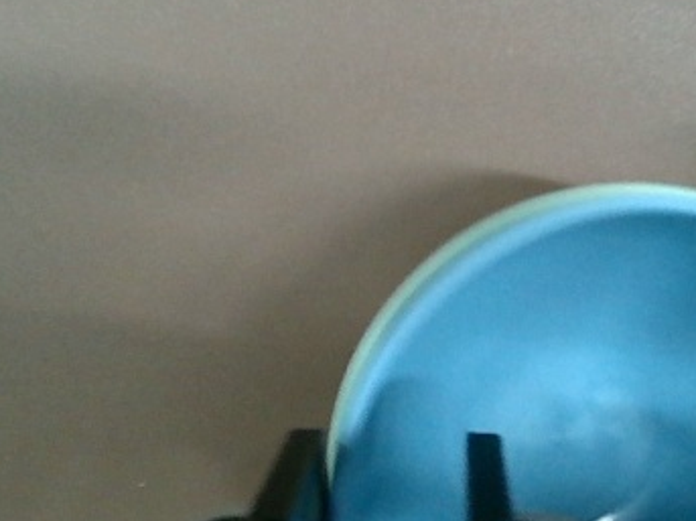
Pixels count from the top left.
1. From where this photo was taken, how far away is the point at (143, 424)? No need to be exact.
~9 inches.
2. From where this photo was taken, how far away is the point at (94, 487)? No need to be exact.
~10 inches.
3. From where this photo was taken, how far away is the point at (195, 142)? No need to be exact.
~9 inches.
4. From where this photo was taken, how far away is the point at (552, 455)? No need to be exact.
~8 inches.
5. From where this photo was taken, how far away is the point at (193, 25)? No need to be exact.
~8 inches.
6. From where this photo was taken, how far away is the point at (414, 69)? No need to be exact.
~8 inches.
